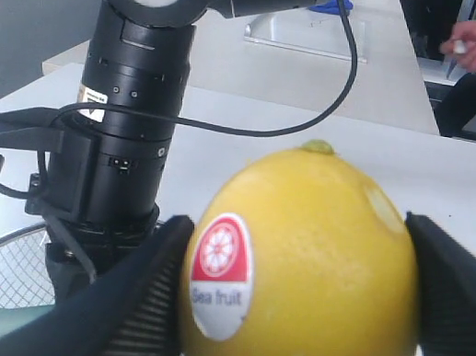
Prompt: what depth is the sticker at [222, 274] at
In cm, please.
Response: It's about 8.4 cm away.

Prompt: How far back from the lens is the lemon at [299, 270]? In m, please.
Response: It's 0.082 m away.

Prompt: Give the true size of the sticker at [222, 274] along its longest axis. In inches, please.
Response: About 0.9 in.

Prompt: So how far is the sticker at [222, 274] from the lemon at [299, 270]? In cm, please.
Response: Approximately 1.5 cm.

